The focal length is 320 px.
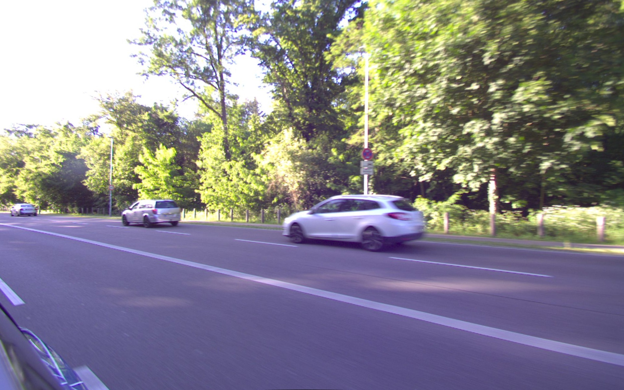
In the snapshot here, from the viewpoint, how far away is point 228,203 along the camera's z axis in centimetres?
2553

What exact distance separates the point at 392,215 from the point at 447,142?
22.4 feet

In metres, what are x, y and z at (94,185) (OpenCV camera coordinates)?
(-24.72, -1.00, 37.74)

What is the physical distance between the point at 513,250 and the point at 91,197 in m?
49.4

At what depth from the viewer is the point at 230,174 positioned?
86.5ft

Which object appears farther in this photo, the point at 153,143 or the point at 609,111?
the point at 153,143

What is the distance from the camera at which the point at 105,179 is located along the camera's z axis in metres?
39.4

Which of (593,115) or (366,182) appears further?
(366,182)

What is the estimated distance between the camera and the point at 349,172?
20.6 m

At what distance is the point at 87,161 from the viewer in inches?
1541

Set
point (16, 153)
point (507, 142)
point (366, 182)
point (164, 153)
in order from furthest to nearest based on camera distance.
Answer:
point (16, 153)
point (164, 153)
point (366, 182)
point (507, 142)

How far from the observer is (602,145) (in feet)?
31.9

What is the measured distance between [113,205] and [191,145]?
11621 mm

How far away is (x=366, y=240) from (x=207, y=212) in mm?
25420

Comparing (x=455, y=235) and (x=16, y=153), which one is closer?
(x=455, y=235)

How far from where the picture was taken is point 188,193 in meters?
33.2

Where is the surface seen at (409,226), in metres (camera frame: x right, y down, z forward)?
(2.45, 0.75, 7.76)

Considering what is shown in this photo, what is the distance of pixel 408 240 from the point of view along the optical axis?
7.81 meters

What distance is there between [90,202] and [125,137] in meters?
10.6

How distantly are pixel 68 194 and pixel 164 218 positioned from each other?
3562 cm

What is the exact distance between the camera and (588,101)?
928 cm

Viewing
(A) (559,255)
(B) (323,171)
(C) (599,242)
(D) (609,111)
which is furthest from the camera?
(B) (323,171)

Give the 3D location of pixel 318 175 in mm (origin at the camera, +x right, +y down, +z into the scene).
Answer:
(785, -1233, 22077)
